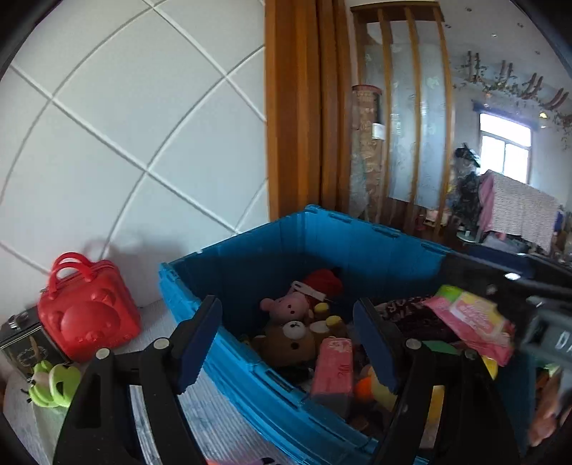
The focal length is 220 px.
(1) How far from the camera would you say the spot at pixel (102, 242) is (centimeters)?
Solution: That's 46.7 centimeters.
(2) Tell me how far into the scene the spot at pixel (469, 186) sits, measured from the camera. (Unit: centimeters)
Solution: 250.1 centimeters.
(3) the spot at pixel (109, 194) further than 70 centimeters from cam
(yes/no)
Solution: no
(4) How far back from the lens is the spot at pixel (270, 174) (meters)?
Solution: 0.767 meters.
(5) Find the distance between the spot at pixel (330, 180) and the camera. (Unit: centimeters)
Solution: About 92.2 centimeters from the camera.
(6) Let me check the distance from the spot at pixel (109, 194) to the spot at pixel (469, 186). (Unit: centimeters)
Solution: They're about 404.3 centimeters apart.
